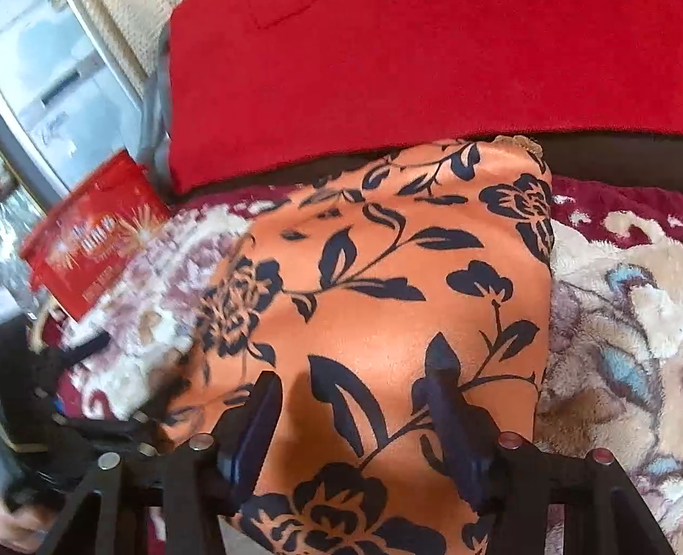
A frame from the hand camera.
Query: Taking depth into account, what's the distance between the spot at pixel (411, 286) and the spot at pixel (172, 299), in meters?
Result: 0.285 meters
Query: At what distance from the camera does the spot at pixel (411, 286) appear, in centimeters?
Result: 15.4 centimeters
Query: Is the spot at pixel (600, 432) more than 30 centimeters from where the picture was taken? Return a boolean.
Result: False
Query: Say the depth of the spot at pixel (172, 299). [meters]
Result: 0.336 meters
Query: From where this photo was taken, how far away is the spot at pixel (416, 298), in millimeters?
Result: 148 millimeters
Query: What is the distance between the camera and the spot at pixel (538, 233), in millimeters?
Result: 165 millimeters
